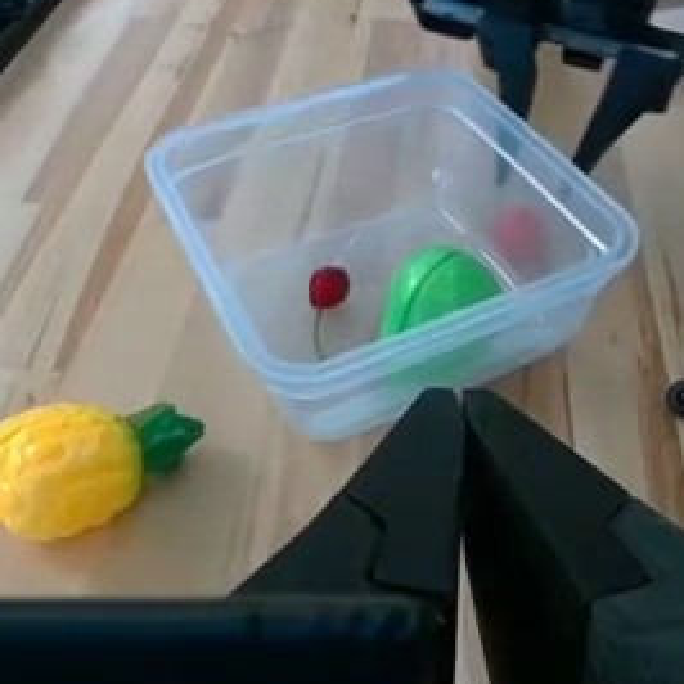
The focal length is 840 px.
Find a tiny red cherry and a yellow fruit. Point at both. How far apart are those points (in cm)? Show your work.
Tiny red cherry: at (330, 281), depth ≈ 38.7 cm
Yellow fruit: at (68, 456), depth ≈ 29.0 cm
Offset in the image plane ≈ 10.4 cm
Depth offset = 38.7 − 29.0 = 9.7 cm
Straight-line distance = √(offset in the image plane² + depth offset²) = √(10.4² + 9.7²) = 14.2 cm
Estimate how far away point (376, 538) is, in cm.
6.6
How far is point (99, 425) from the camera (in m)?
0.301
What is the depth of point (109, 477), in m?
0.298
